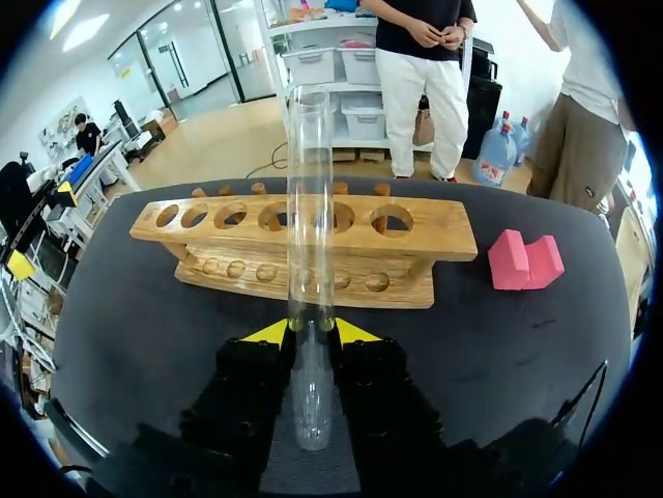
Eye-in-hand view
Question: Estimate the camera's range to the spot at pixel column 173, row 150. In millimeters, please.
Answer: 2219 millimeters

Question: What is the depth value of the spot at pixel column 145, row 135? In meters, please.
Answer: 2.277 meters

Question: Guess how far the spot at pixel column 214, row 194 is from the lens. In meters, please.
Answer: 0.263 meters

